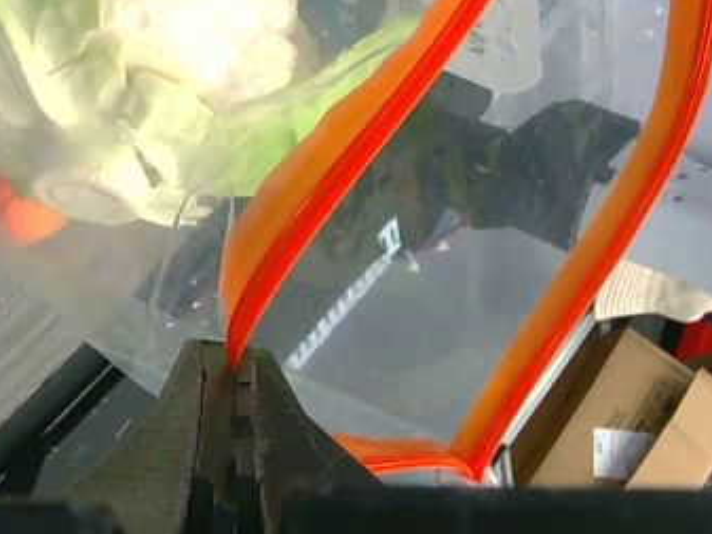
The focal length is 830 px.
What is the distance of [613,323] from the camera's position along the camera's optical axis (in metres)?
1.443

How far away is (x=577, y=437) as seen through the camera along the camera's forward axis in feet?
4.448

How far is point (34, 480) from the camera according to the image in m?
0.424

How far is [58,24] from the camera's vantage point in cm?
17.2

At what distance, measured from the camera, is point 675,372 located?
55.36 inches

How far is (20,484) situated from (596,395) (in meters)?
1.114

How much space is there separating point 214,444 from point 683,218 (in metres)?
0.425

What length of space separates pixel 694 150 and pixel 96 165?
78.7 centimetres

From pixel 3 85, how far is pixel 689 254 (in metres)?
0.397

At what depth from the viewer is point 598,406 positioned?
1.376 metres

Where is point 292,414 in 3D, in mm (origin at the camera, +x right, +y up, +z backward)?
(-8, -18, -104)

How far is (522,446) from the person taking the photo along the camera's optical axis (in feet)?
4.482

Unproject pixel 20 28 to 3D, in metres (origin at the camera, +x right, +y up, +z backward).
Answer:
(-0.072, 0.052, -0.170)

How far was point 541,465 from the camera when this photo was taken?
134.2cm

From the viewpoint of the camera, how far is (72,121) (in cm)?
18.4

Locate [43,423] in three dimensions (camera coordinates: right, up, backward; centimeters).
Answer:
(-16.9, -8.5, -43.3)
